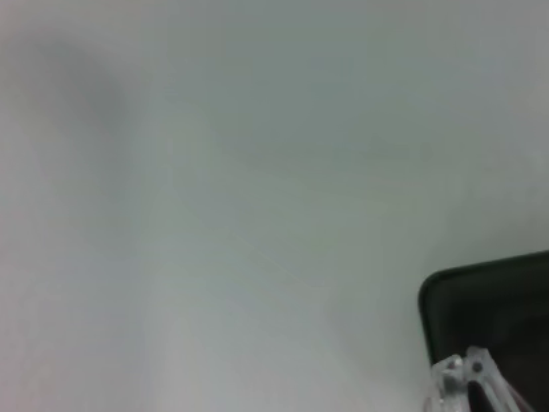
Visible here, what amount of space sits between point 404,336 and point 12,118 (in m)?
0.159

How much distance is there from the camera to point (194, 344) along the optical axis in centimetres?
26.5

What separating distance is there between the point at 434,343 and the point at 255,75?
0.113 meters

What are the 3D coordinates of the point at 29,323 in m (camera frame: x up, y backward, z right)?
(-0.039, -0.276, -0.082)

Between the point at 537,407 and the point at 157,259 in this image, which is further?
the point at 157,259

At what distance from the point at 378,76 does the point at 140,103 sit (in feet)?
0.278

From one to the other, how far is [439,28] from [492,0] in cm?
2.1

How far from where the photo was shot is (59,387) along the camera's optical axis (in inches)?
10.61

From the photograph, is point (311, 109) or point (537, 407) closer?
point (537, 407)

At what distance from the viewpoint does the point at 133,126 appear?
28.8 cm

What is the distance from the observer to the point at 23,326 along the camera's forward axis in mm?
277

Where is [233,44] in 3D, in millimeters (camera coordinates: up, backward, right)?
(58, -289, -15)

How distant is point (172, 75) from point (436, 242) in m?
0.111

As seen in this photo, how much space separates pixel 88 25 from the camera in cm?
30.1

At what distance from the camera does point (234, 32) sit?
11.43 inches

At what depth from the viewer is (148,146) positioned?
0.285 m

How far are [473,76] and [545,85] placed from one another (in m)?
0.024

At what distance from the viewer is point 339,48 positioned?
28.2 cm

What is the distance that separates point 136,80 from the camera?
0.292 m

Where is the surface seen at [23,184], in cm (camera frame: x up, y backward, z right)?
(0.8, -29.0, -8.8)
